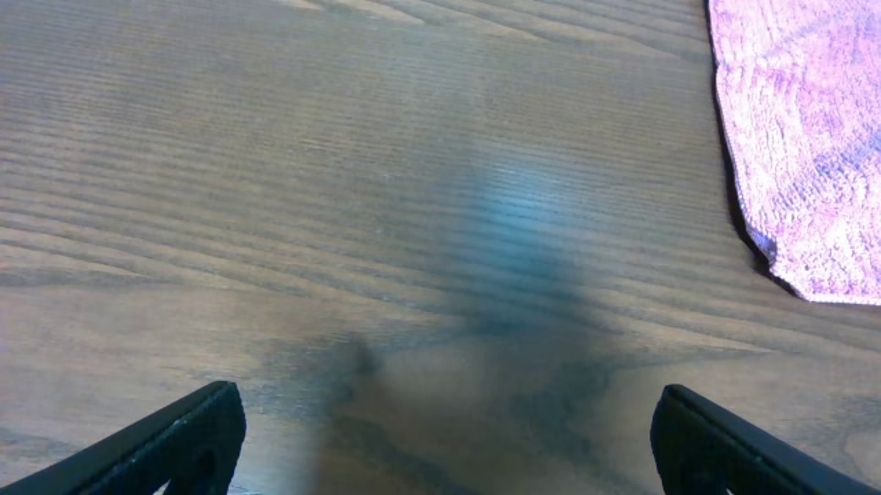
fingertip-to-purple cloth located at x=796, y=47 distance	34cm
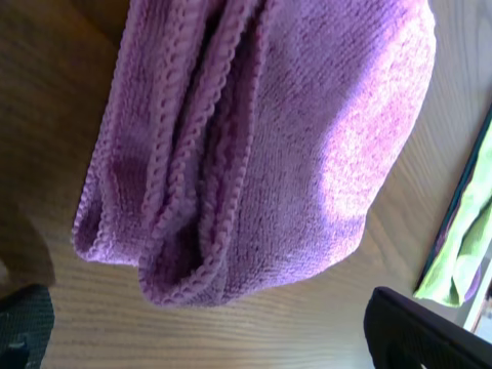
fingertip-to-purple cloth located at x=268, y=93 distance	6cm
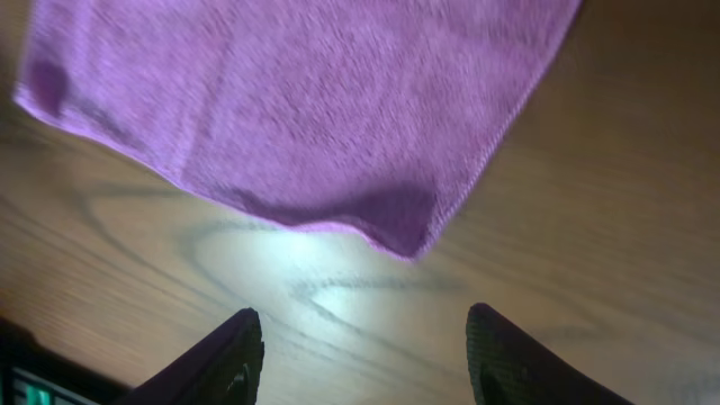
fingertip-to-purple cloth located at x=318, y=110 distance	15cm
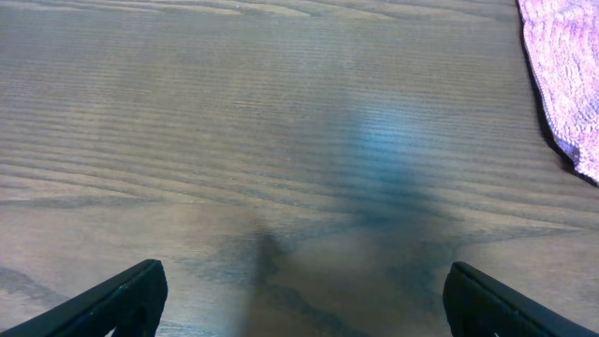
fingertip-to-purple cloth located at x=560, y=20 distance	31cm
